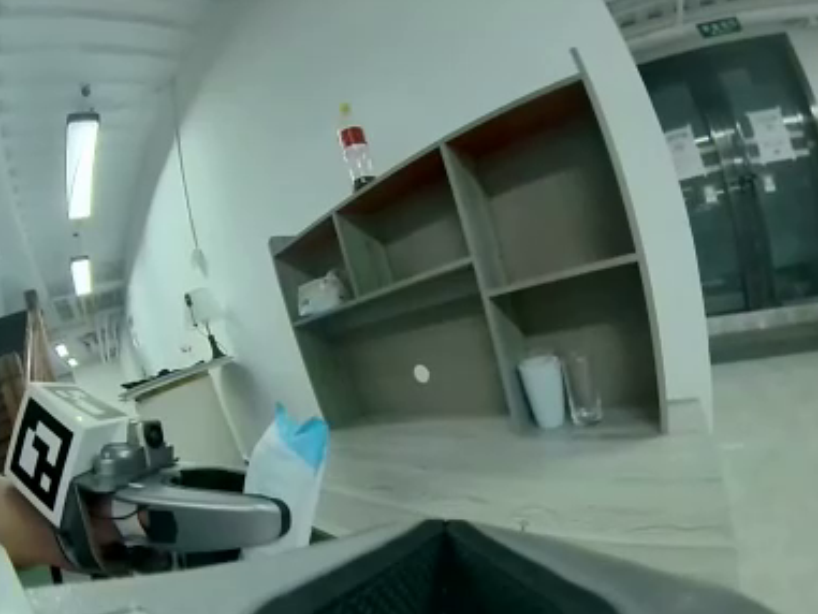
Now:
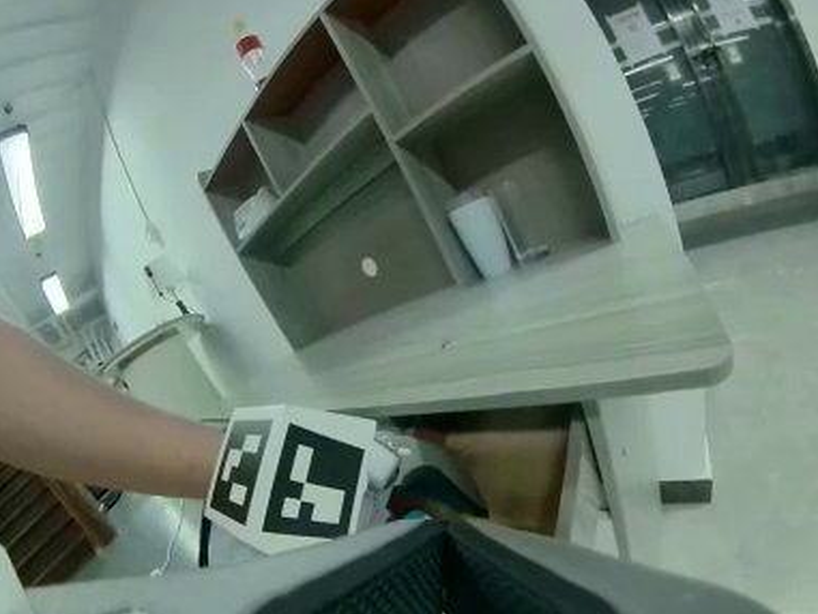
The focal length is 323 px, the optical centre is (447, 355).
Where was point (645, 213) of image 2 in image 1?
[690, 395]
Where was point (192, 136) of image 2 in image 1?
[266, 191]
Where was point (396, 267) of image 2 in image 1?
[449, 381]
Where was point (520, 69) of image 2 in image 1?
[622, 270]
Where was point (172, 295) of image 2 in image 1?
[206, 327]
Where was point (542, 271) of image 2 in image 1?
[593, 441]
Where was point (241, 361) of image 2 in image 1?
[260, 409]
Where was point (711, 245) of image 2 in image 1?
[722, 365]
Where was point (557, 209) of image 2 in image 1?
[613, 376]
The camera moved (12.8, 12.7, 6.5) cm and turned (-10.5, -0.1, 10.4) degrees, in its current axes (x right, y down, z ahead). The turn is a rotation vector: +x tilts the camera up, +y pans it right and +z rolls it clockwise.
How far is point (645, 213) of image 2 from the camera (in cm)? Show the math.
Match in image 1: (690, 395)
Lens distortion: too large to triangulate
Depth by eye ≈ 45.9 cm
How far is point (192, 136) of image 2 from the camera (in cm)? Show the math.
Match in image 1: (266, 191)
Lens distortion: too large to triangulate
Depth by eye ≈ 81.5 cm
